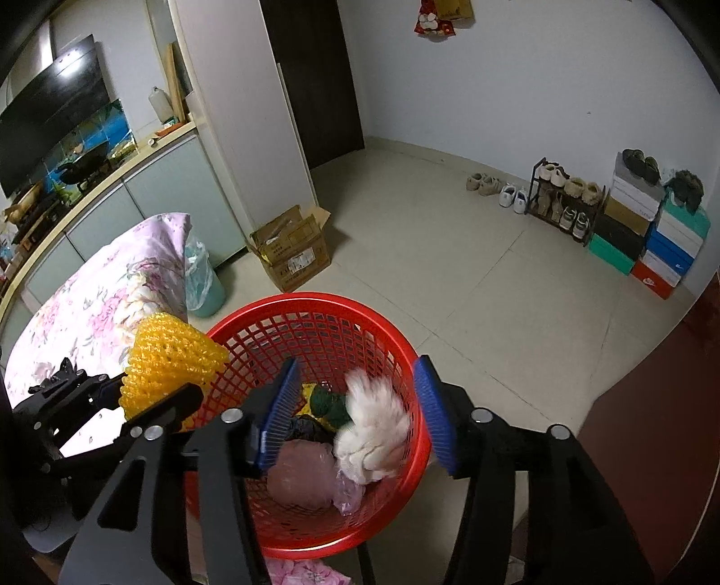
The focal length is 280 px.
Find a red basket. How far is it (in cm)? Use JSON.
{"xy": [333, 334], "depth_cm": 24.7}
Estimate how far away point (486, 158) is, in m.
1.500
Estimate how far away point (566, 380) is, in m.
0.705
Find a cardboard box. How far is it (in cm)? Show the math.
Location: (291, 248)
Endpoints: (263, 268), (321, 229)
Size in the image = √((321 - 263)² + (268 - 229)²) = 70 px
Real size ≈ 28.1 cm
Distance from the camera = focal length · real size / size in the image = 280 · 28.1 / 70 = 112.4 cm
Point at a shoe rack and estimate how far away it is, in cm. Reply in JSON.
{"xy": [538, 183], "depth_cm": 115.7}
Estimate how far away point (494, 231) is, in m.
1.222
